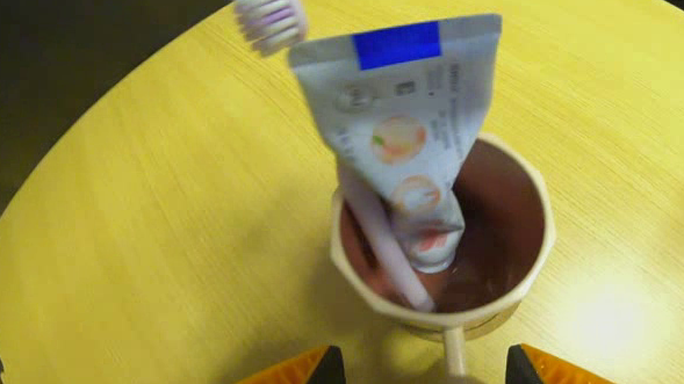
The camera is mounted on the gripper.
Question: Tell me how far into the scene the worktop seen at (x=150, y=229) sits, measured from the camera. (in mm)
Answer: About 285 millimeters

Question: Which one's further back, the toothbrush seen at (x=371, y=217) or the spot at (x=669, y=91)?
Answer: The spot at (x=669, y=91)

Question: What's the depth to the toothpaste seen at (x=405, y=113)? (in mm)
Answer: About 96 millimeters

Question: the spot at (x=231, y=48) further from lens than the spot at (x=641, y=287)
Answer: Yes

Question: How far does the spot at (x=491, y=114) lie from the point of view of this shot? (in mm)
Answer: About 263 millimeters

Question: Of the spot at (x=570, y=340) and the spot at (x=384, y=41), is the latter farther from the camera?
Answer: No

